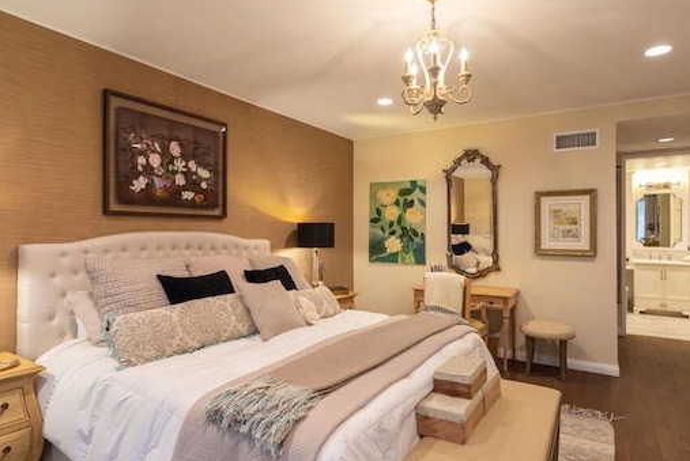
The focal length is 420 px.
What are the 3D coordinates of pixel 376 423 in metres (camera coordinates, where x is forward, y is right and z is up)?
(1.49, 0.11, -0.68)

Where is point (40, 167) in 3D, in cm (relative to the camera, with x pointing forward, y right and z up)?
(246, -176, 36)

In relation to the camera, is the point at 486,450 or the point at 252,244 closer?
the point at 486,450

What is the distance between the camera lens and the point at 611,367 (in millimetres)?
3936

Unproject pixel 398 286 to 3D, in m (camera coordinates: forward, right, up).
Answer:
(5.09, 0.64, -0.67)

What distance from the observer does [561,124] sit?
163 inches

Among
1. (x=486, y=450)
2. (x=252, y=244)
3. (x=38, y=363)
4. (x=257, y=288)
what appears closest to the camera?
(x=486, y=450)

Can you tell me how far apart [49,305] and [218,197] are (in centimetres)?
144

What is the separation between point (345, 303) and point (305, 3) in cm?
276

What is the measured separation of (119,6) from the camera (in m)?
2.27

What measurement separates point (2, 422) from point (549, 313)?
14.0ft

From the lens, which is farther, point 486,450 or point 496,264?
point 496,264

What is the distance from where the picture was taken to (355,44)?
8.81 ft

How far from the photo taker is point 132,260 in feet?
8.64

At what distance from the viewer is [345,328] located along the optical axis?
9.21 ft

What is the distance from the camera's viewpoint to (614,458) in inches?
98.5

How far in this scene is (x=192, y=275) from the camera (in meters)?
2.82

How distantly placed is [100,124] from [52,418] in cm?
174

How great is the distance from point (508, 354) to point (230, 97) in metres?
3.71

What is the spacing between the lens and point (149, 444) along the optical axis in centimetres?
164

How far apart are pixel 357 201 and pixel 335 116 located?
134 cm

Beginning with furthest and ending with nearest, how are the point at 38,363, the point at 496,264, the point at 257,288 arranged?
the point at 496,264, the point at 257,288, the point at 38,363

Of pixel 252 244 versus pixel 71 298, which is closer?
pixel 71 298
